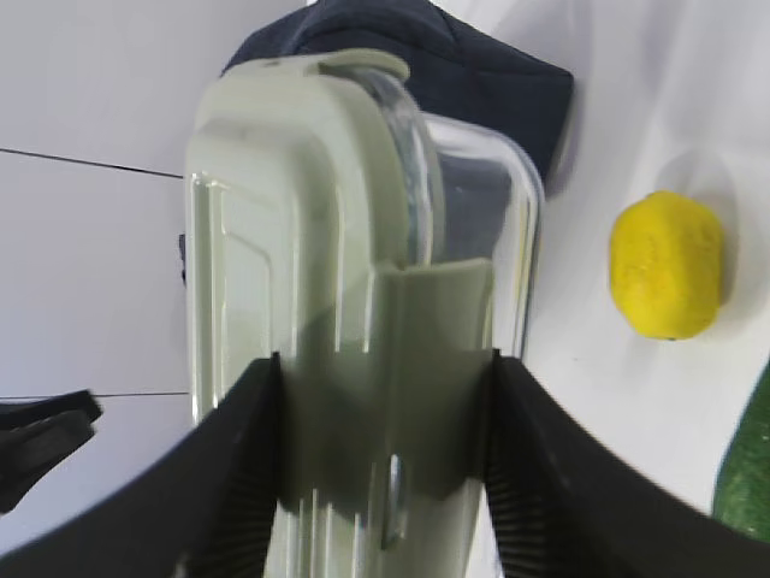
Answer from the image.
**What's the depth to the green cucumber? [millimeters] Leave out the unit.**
225

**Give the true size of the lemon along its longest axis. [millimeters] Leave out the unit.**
69

